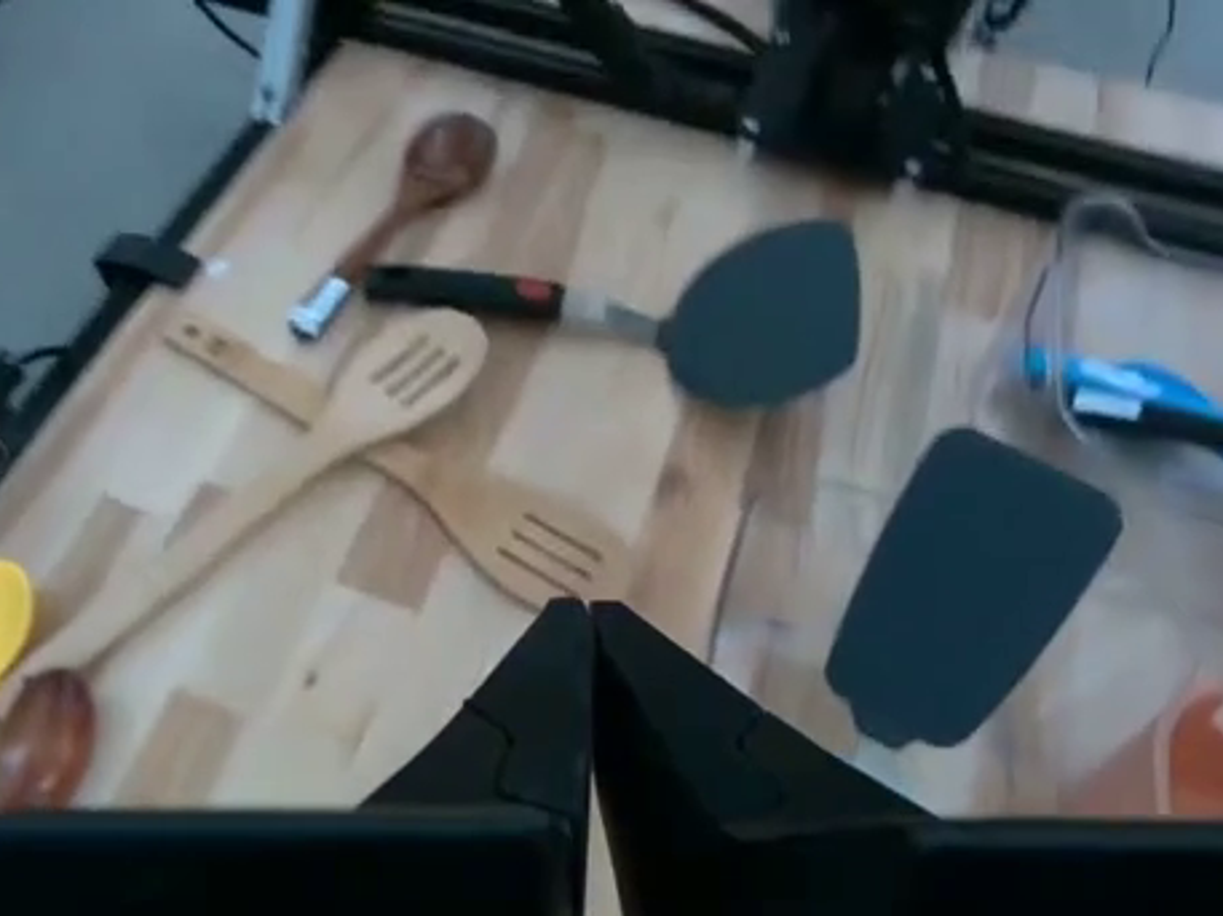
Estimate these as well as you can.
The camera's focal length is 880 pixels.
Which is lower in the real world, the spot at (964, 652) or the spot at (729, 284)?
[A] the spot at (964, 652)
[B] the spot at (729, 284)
B
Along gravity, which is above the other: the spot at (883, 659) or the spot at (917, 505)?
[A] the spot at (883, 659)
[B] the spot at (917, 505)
B
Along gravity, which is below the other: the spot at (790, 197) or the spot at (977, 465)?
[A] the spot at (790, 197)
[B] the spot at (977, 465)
A
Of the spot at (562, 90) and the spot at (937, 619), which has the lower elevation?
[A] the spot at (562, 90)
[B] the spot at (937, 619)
A
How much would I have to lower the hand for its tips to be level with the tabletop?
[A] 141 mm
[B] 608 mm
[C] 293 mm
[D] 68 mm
C
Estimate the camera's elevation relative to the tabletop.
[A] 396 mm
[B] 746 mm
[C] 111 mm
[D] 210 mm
A
